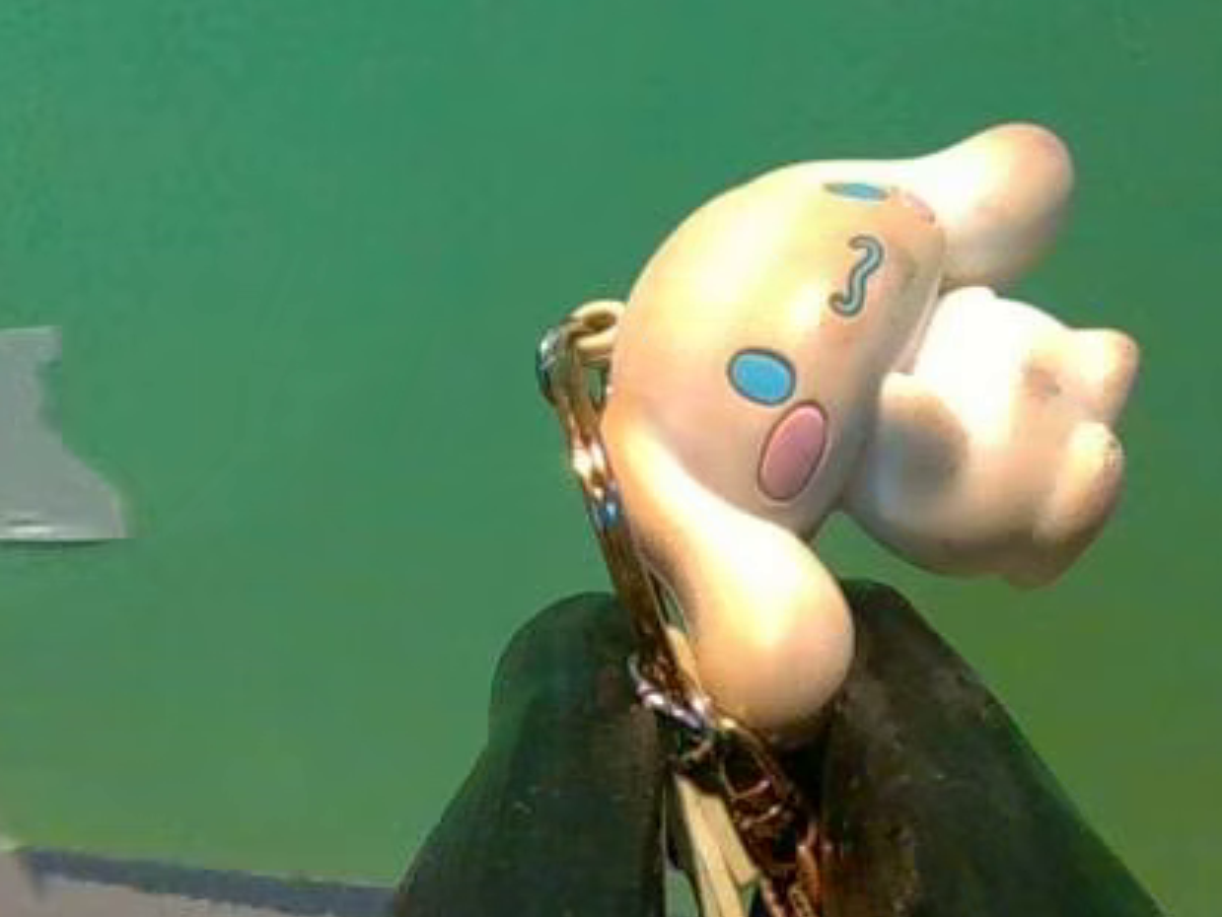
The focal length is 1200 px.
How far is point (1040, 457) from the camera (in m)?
0.09
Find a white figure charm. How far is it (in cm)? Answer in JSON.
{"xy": [818, 356], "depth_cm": 7.9}
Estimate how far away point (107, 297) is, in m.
0.21
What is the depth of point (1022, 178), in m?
0.09
